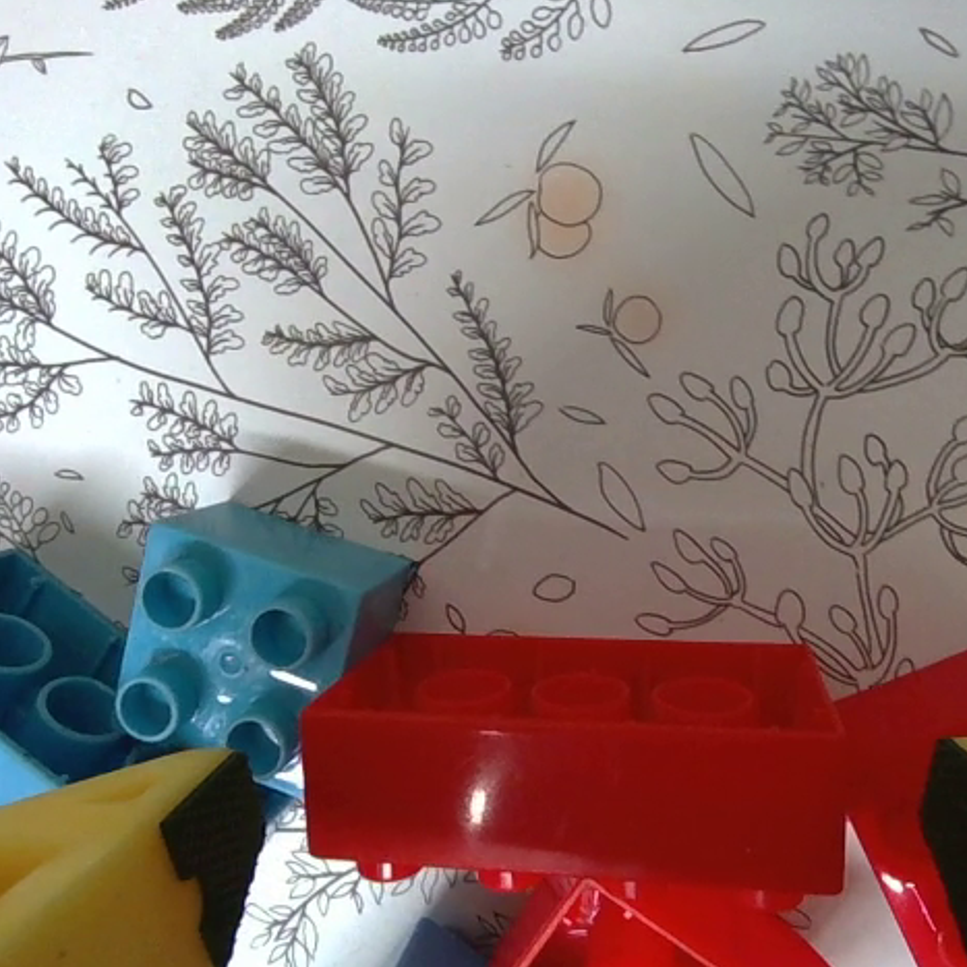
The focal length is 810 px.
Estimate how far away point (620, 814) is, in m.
0.09
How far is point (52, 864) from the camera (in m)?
0.07
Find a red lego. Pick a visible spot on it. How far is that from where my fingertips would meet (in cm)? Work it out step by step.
Where the fingertips would meet: at (592, 781), depth ≈ 9.3 cm
Red lego: at (514, 758), depth ≈ 8.7 cm
Ahead = object depth − fingertip depth = 8.7 − 9.3 = -0.6 cm
Right of the fingertips ≈ -0.8 cm
Down from the fingertips ≈ -0.5 cm
Distance = √(ahead² + right² + down²) = √((-0.6)² + (-0.8)² + (-0.5)²) = 1.1 cm
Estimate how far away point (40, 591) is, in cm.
13.1
